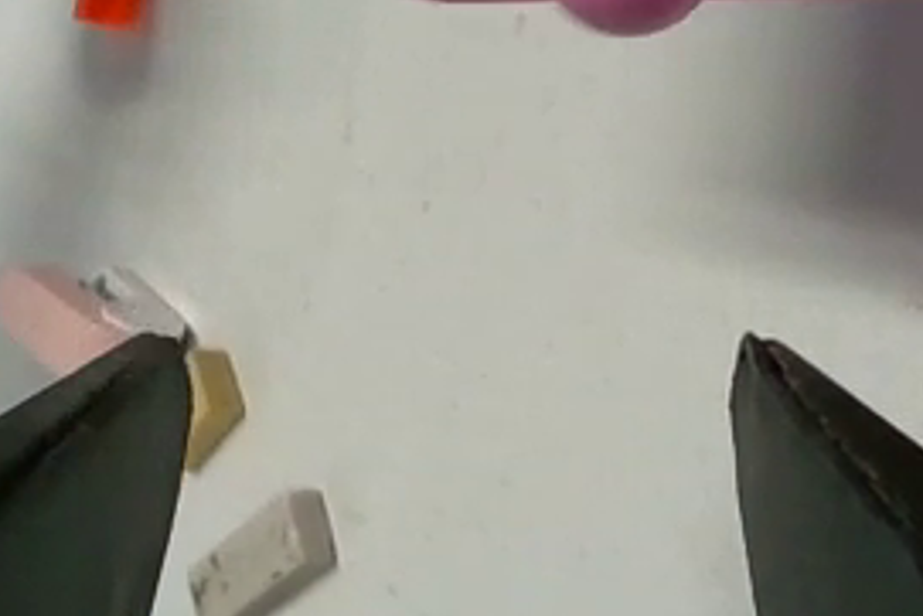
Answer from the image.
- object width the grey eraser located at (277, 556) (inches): 1
